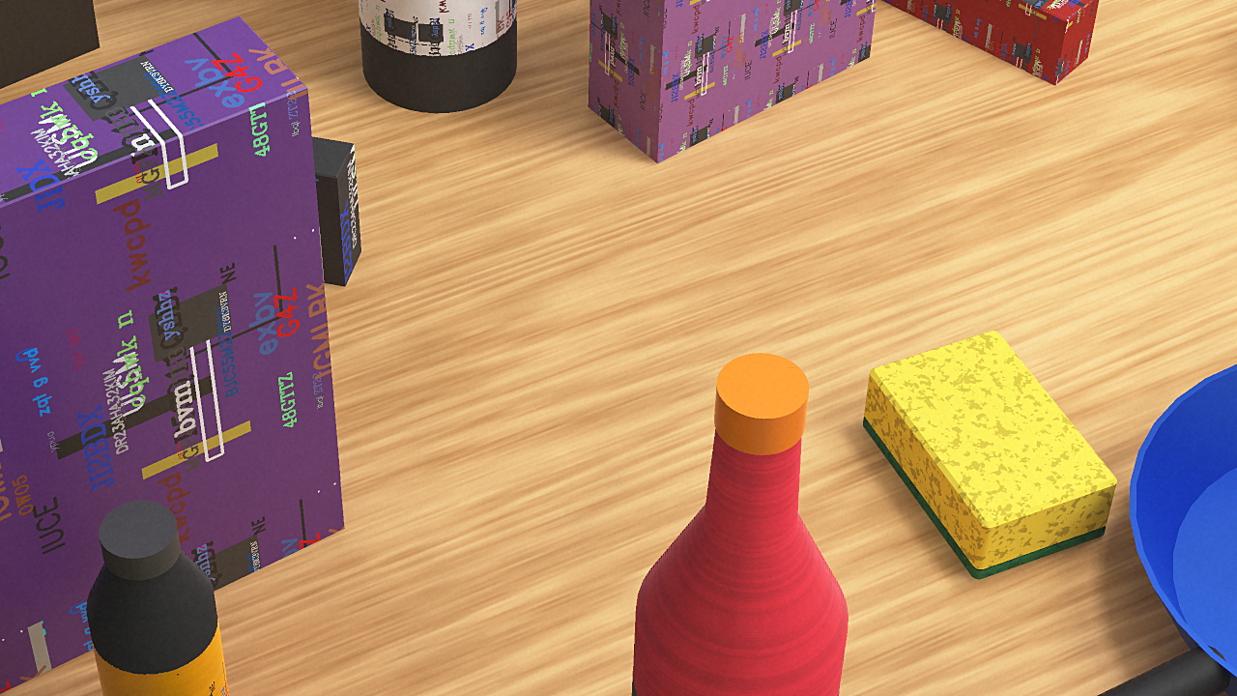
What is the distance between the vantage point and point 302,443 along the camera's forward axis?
3.559 feet

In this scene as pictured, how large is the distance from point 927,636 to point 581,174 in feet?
1.165

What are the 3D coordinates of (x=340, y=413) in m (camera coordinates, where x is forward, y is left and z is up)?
(1.194, 0.136, -0.032)

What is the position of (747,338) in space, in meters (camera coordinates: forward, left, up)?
(1.238, -0.065, 0.005)

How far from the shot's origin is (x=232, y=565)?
1108mm

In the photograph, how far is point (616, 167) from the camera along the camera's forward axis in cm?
133.1

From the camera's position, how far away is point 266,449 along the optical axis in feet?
3.520

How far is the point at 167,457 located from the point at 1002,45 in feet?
1.940

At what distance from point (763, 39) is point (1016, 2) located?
15.4 cm

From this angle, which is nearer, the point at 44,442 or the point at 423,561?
the point at 44,442

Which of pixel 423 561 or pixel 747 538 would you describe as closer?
pixel 747 538

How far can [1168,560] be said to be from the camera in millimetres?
1127

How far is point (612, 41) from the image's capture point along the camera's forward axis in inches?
51.80

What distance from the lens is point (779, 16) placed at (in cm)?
132.8

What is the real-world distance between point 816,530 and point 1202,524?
0.182m

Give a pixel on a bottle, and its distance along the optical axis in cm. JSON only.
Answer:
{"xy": [153, 610], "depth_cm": 95.4}

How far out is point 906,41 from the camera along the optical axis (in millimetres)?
1419

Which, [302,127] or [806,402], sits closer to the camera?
[806,402]
